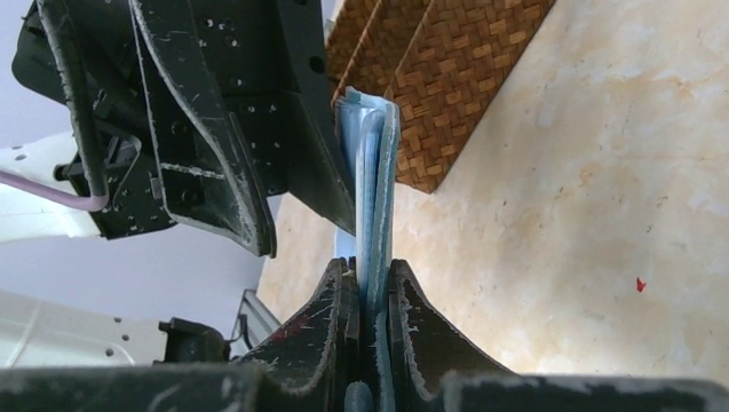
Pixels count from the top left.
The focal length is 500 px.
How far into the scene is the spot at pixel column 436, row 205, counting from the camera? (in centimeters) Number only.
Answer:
38.7
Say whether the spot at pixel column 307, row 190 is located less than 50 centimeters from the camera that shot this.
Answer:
Yep.
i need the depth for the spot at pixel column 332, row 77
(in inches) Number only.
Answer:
20.2
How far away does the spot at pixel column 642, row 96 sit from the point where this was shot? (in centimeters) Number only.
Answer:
24.2
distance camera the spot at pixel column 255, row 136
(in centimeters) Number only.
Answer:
23.5
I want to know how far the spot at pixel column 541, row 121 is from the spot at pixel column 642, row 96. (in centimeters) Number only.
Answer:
6.8
